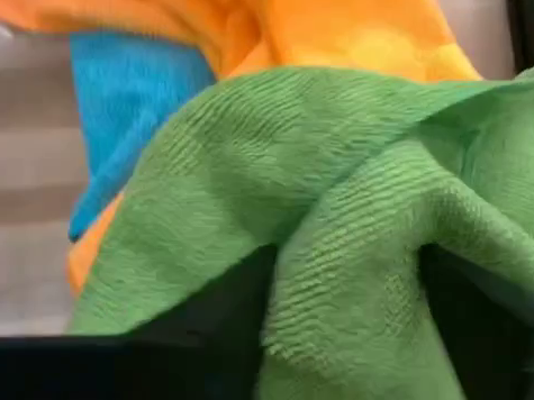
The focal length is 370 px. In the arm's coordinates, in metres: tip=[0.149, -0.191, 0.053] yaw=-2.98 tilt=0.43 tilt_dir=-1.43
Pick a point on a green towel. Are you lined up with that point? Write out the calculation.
Green towel: at (346, 236)
Going straight down, the gripper lands at: (353, 261)
Gap right in the image ~ -0.004 m
Gap up in the image ~ 0.008 m
Image right, in the arm's axes = (cos(yaw), sin(yaw)) = (cos(-2.98), sin(-2.98)) = (-0.987, -0.161)
Image up, in the arm's axes = (-sin(yaw), cos(yaw)) = (0.161, -0.987)
Move = gap right * image right + gap up * image up = -0.004 * (-0.987, -0.161) + 0.008 * (0.161, -0.987) = (0.005, -0.007) m
New position = tip + move = (0.149, -0.191) + (0.005, -0.007) = (0.154, -0.198) m
Length of the move = sqrt(0.005**2 + (-0.007)**2) = 0.009 m
Lined up (within 0.02 m)? 0.009 < 0.02, so yes
